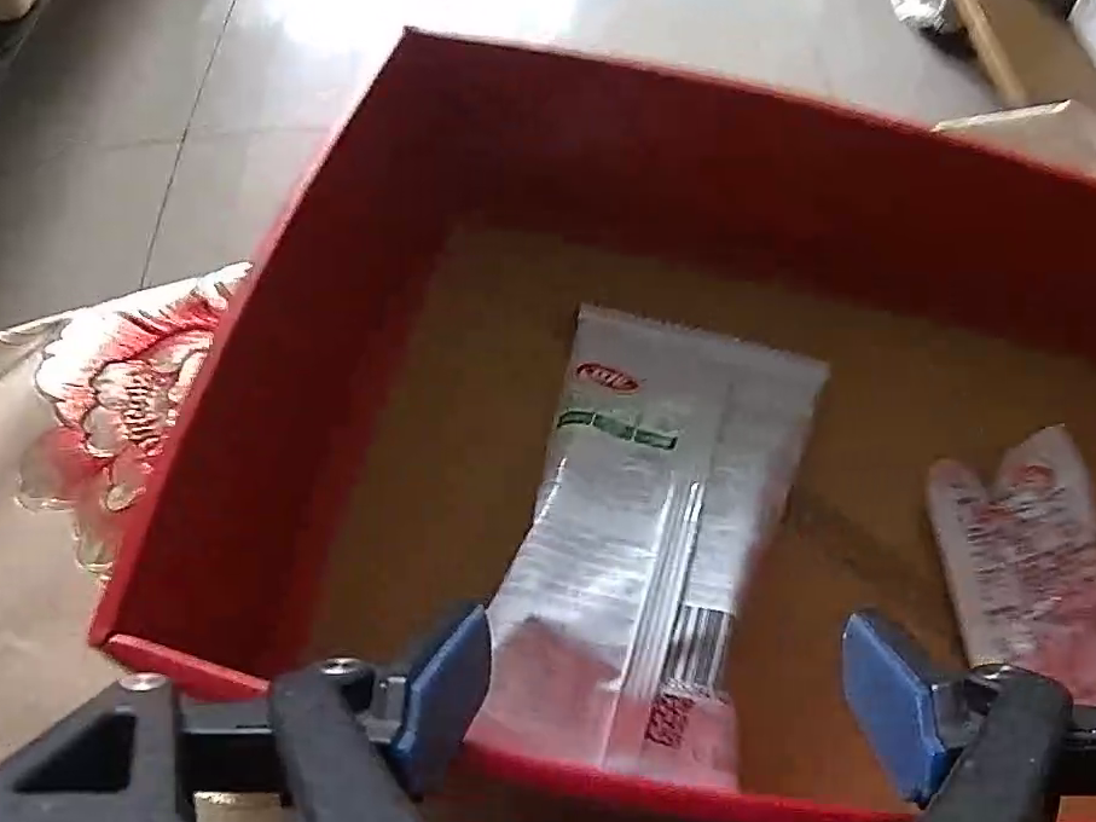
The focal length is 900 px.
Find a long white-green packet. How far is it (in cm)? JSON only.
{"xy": [682, 429], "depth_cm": 22.4}
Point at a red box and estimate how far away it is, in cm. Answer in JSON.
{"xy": [702, 173], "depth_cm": 24.4}
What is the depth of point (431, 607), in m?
0.206
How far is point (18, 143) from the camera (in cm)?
60.4
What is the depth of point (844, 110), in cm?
22.5
